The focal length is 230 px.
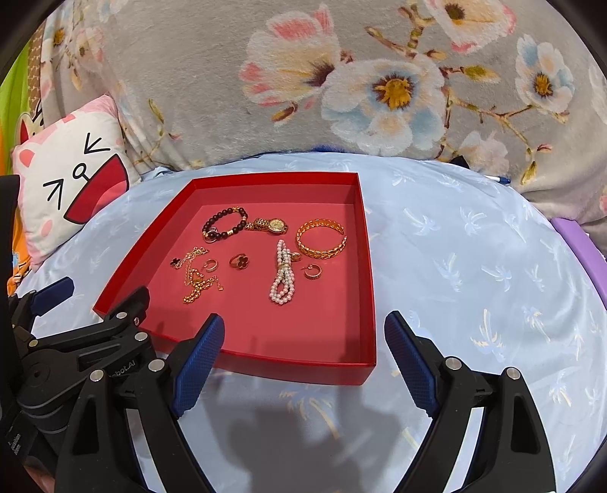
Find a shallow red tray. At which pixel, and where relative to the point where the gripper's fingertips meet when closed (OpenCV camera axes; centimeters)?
(366, 266), offset (4.7, -2.8, 5.0)

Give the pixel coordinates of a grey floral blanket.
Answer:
(342,95)

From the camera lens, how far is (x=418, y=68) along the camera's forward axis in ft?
0.821

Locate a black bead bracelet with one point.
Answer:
(224, 226)

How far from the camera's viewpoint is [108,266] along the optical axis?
0.260 meters

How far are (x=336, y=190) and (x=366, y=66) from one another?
22.0 cm

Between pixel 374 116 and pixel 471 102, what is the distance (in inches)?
7.36

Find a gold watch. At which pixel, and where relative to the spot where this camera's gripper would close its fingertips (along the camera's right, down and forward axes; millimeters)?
[268,226], offset (-45, -71, 147)

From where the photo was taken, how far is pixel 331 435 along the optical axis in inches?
4.87

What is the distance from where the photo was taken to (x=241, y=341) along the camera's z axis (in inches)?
7.22

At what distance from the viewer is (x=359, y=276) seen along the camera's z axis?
0.220 meters

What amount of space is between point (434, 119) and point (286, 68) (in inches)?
10.67

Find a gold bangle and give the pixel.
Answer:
(321,239)

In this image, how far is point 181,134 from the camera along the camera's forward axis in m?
0.416

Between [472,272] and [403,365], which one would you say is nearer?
[403,365]

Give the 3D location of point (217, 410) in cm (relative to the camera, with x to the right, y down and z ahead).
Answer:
(-6.4, 11.5, 13.7)

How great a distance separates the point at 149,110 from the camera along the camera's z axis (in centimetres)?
36.5

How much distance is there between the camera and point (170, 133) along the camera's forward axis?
41.4cm

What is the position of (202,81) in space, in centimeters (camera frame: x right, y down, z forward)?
(-19.3, -32.5, 32.0)

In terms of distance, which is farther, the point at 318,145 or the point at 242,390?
the point at 318,145

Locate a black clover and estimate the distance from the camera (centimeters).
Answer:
[176, 262], 25.2 centimeters

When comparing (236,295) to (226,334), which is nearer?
(226,334)

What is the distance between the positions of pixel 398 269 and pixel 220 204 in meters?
0.266
